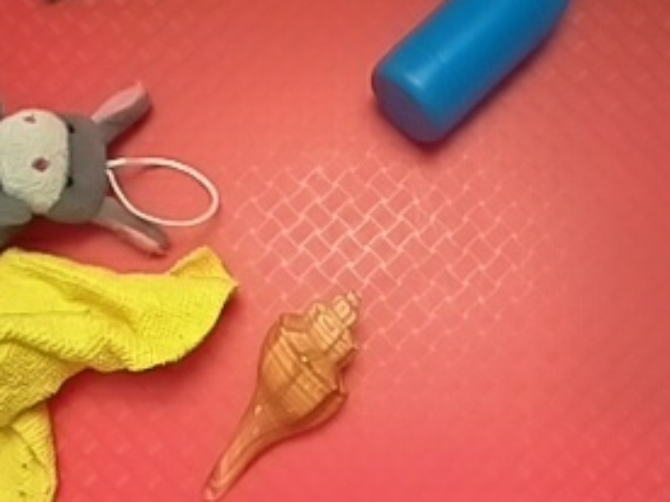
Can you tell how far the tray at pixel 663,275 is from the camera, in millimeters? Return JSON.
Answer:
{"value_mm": 292}
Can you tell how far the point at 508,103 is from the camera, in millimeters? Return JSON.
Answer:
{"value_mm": 307}
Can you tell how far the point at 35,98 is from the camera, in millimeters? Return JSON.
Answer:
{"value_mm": 309}
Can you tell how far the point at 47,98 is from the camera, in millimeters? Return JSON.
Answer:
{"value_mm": 309}
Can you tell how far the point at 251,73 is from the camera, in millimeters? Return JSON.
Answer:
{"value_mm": 310}
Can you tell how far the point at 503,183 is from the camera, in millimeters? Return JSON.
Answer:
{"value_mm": 300}
